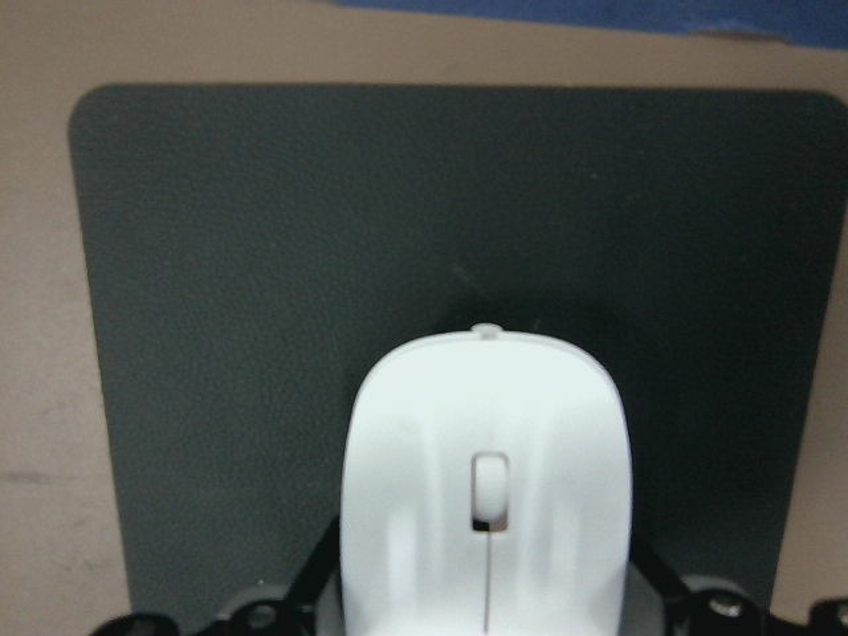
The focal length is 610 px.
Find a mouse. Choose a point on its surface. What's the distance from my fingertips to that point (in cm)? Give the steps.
Where the fingertips would meet: at (473, 544), depth ≈ 16.0 cm
Mouse: at (486, 476), depth ≈ 11.8 cm
Forward = object depth - fingertip depth = 11.8 - 16.0 = -4.2 cm
Right of the fingertips ≈ 0.0 cm
Down from the fingertips ≈ -2.9 cm
Straight-line distance = √(forward² + right² + down²) = √((-4.2)² + 0.0² + (-2.9)²) = 5.1 cm
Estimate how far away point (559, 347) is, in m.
0.12
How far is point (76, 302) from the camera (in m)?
0.14
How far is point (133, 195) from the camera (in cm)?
13.2
